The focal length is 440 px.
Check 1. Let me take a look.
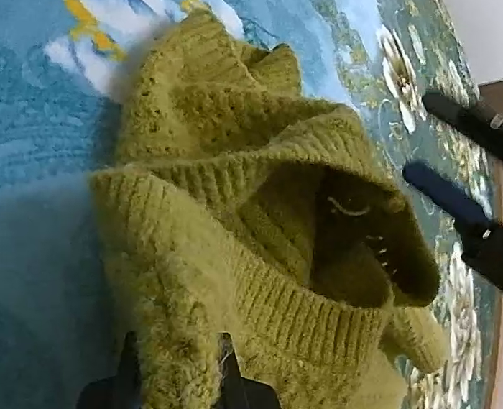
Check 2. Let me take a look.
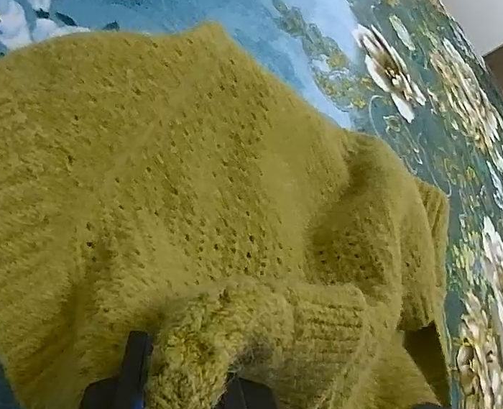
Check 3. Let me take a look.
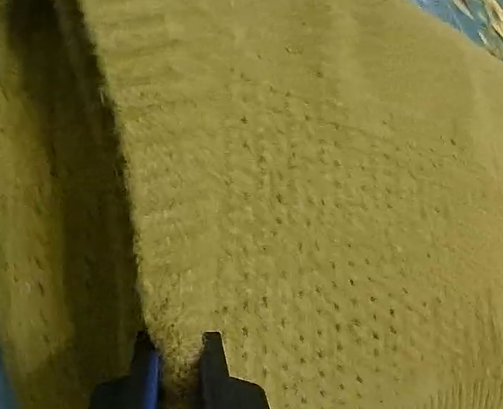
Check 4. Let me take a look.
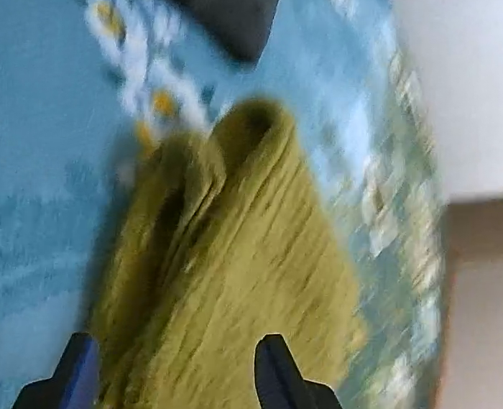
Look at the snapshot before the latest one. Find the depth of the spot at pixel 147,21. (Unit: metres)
0.124
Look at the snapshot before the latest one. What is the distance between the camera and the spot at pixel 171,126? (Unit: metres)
0.125
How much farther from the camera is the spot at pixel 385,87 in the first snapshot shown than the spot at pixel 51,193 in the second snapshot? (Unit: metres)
0.390
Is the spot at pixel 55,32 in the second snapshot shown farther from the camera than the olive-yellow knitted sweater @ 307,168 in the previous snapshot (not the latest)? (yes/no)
yes
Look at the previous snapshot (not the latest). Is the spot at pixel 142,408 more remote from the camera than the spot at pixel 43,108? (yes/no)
no
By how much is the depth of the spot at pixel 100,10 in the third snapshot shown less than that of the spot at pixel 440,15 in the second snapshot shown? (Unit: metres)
0.998
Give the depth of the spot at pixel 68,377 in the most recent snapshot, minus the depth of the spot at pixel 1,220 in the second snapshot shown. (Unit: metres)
-0.037
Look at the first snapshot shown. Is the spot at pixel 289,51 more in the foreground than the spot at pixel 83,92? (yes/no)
no
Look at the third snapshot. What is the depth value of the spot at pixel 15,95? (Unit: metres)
0.139
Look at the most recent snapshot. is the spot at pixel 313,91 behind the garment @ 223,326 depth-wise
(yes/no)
yes
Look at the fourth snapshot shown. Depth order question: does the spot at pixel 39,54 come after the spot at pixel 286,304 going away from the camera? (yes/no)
no
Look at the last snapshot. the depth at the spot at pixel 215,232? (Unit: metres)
0.214
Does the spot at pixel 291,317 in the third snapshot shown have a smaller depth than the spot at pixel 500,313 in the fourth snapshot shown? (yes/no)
yes
